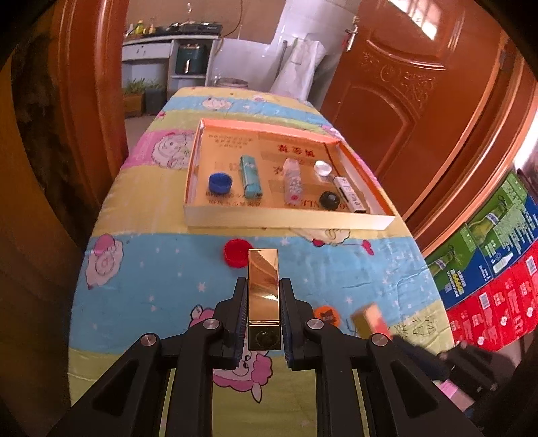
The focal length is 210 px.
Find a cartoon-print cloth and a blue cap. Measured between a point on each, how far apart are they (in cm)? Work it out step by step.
Cartoon-print cloth: at (152, 273), depth ≈ 17.6 cm
Blue cap: at (219, 181), depth ≈ 25.7 cm
Difference across the image ≈ 11.6 cm
Depth difference = 25.7 - 17.6 = 8.1 cm
Total distance = √(difference across the image² + depth difference²) = √(11.6² + 8.1²) = 14.1 cm
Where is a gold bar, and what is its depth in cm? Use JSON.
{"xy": [264, 308], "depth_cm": 10.5}
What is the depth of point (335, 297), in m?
0.208
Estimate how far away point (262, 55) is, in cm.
150.5
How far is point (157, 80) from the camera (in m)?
1.278
